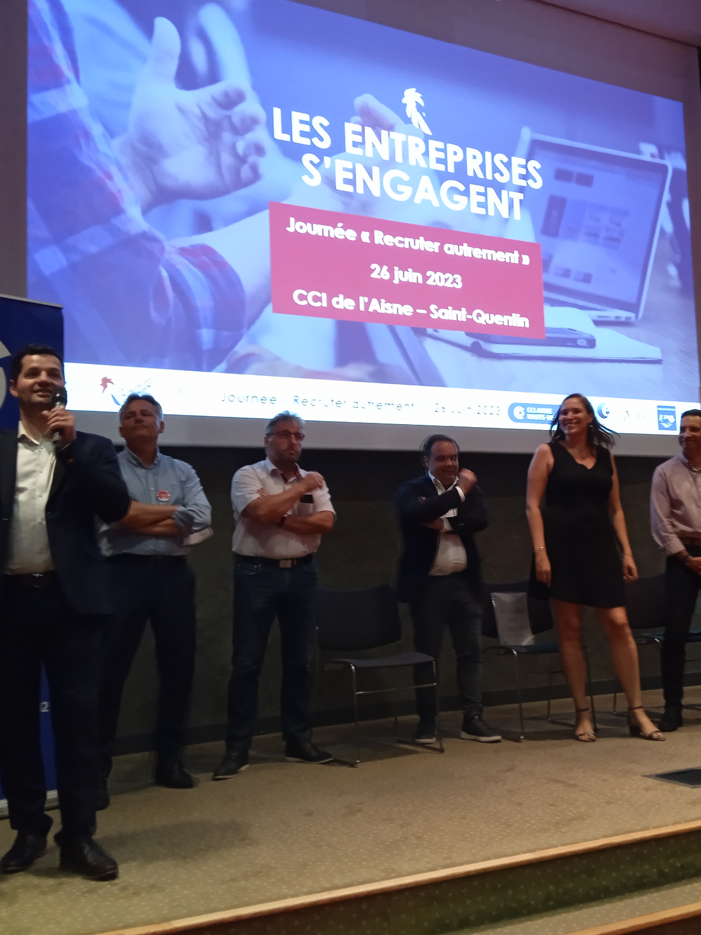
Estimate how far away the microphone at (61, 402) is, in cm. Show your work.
Edges: (62, 386), (55, 435)
True size parallel to the image plane ≈ 16.0 cm
Size in pixels = √((62 − 55)² + (435 − 386)²) = 49 px
Focal length ≈ 1010 px
Depth = focal length × true size ÷ size in pixels = 1010 × 16.0 ÷ 49 = 329.8 cm
